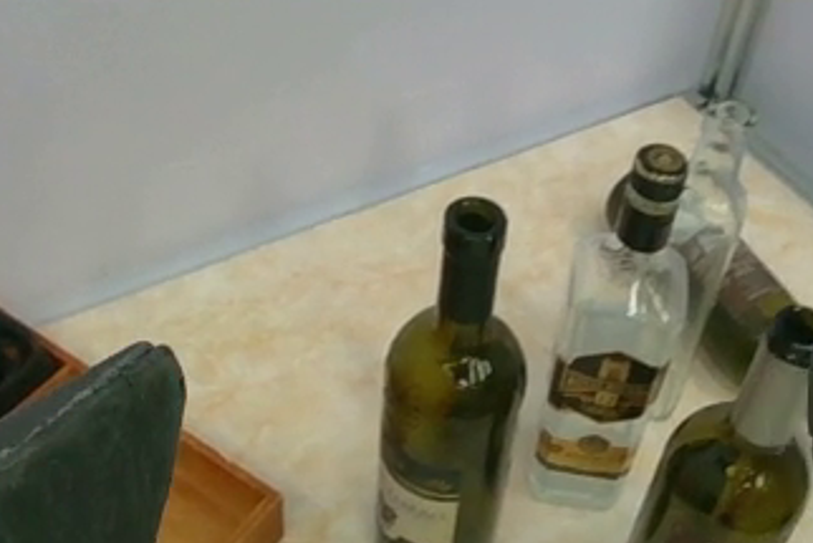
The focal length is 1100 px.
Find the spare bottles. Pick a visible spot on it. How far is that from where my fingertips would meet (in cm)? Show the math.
Where the fingertips would meet: pixel (489, 367), depth ≈ 14.9 cm
Spare bottles: pixel (448, 400), depth ≈ 54.2 cm
Forward = object depth − fingertip depth = 54.2 − 14.9 = 39.3 cm
Right of the fingertips ≈ -2.1 cm
Down from the fingertips ≈ 6.8 cm
Straight-line distance = √(forward² + right² + down²) = √(39.3² + (-2.1)² + 6.8²) = 39.9 cm
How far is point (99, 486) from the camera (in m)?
0.117
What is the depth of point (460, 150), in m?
0.972
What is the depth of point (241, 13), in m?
0.746
